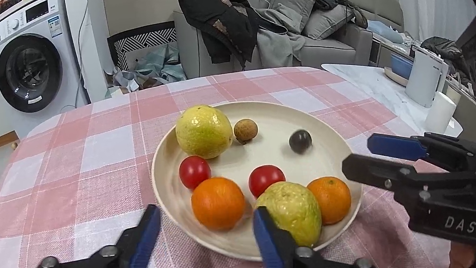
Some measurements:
<question>Would the orange located at (217, 203) lead if the small brown longan-like fruit located at (245, 131) and the orange located at (217, 203) got reeled in toward the camera together?</question>
<answer>yes</answer>
<question>Want the cream plate located at (334, 141) closer to the image centre? Push it from which side, right or left?</question>
<answer>right</answer>
<question>With only the camera's flash lighting them and equally reflective surfaces, which should I tell someone will look brighter, the orange located at (217, 203) or the small brown longan-like fruit located at (245, 131)?</question>
<answer>the orange</answer>
<question>If the cream plate located at (334, 141) swapped spots with whatever lies at the centre of the frame, would the cream plate located at (334, 141) head right or left?</question>
<answer>left</answer>
